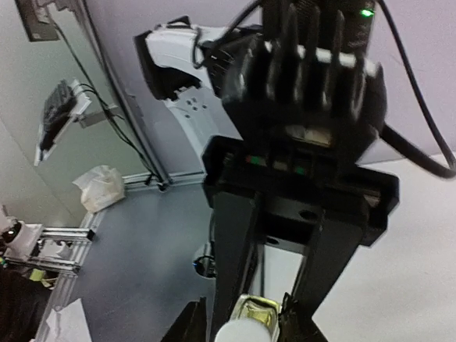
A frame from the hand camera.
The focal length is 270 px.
Report the depth value at the white cap at <244, 339>. Use millimeters. Leave out the unit. -> 67
